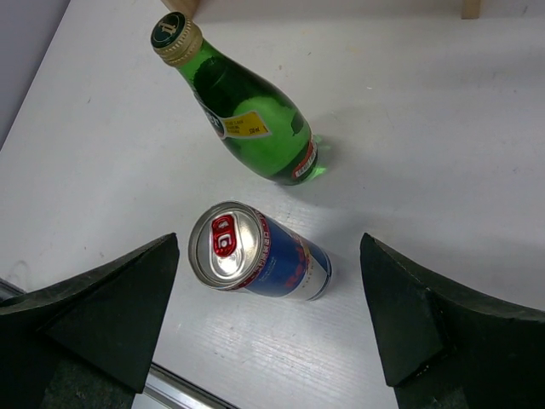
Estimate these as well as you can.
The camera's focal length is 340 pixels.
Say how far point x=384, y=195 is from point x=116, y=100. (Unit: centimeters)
Approximately 44.5 centimeters
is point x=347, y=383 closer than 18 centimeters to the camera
Nope
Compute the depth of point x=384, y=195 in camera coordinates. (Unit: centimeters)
Approximately 29.7 centimeters
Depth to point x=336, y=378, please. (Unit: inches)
Approximately 10.6 inches
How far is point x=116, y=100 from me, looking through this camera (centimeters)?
Approximately 52.3 centimeters
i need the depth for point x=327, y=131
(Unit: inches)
Approximately 13.4 inches
